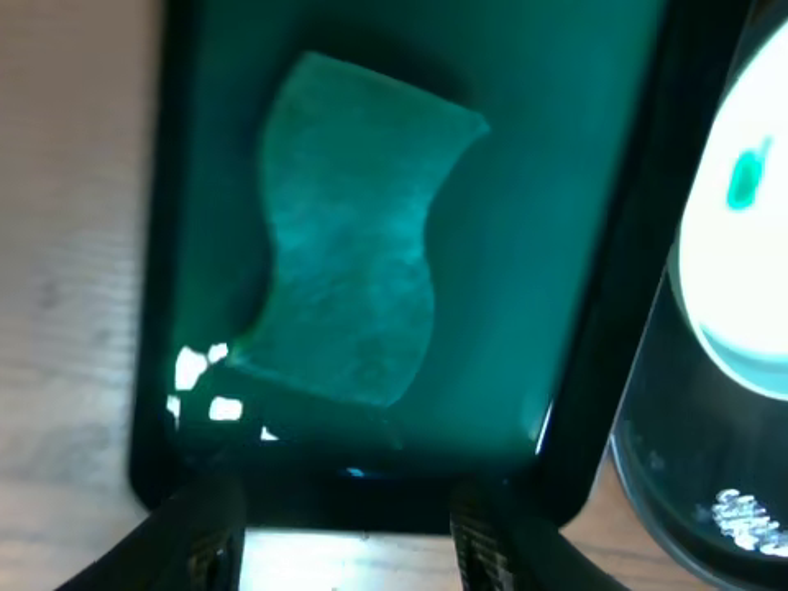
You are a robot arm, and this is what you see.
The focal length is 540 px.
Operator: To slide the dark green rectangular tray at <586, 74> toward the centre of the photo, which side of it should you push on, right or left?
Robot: right
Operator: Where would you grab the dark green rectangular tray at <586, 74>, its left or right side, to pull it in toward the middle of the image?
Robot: left
